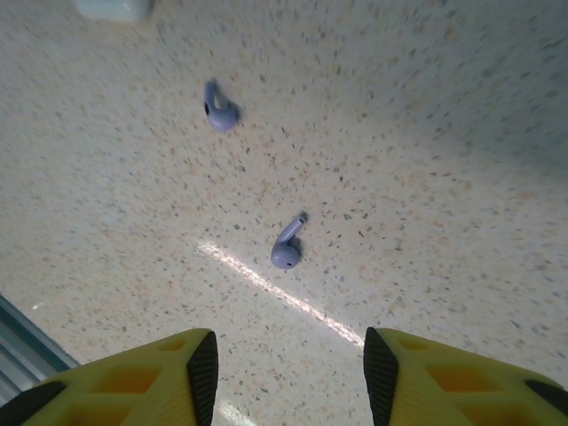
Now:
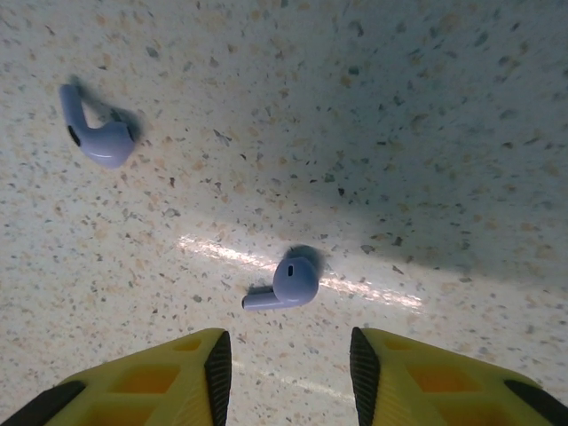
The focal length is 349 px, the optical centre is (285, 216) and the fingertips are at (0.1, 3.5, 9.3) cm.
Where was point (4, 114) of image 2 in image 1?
[166, 88]
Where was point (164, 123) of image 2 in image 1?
[255, 116]
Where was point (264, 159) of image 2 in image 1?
[304, 150]
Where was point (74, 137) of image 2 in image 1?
[206, 109]
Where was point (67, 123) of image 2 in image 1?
[205, 101]
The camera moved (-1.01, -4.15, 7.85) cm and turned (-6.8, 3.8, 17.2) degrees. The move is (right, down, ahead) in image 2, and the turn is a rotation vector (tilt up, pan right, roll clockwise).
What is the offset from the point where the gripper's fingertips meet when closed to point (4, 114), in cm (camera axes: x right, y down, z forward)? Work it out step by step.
Same point in image 1: (166, 88)
Lens distortion: small
Without the rotation = (166, 88) rotated by (6.8, -3.8, -17.2) degrees = (92, 83)
Shift in x = 92 - 4 = 88 px
Pixels from centre = 92 - 285 = -193 px
Depth = (focal length * move right - pixels from centre * move ahead) / shift = (349 * (-1.01) - (-193) * 7.85) / 88 = (-352.49 - (-1515.05)) / 88 = 1162.56 / 88 = 13.2 cm
Right of the camera = (x - centre x) * depth / focal length = (4 - 285) * 13.2 / 349 = -10.6 cm
Down from the camera = (y - centre y) * depth / focal length = (114 - 216) * 13.2 / 349 = -3.9 cm
Offset = (right, down, depth) - fingertips = (-10.6, -3.9, 13.2) - (0.1, 3.5, 9.3) = (-10.7, -7.4, 3.9) cm
Between the fingers? no
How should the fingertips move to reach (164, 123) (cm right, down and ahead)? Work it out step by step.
Same point in image 1: (255, 116)
Lens distortion: small
Without the rotation = (255, 116) rotated by (6.8, -3.8, -17.2) degrees = (194, 86)
Shift in y = 86 - 123 = -37 px
Pixels from centre = 86 - 216 = -130 px
Depth = (focal length * move down - pixels from centre * move ahead) / shift = (349 * (-4.15) - (-130) * 7.85) / (-37) = (-1448.35 - (-1020.5)) / (-37) = -427.85 / (-37) = 11.6 cm
Right of the camera = (x - centre x) * depth / focal length = (164 - 285) * 11.6 / 349 = -4.0 cm
Down from the camera = (y - centre y) * depth / focal length = (123 - 216) * 11.6 / 349 = -3.1 cm
Offset = (right, down, depth) - fingertips = (-4.0, -3.1, 11.6) - (0.1, 3.5, 9.3) = (-4.1, -6.6, 2.3) cm
Between the fingers? no
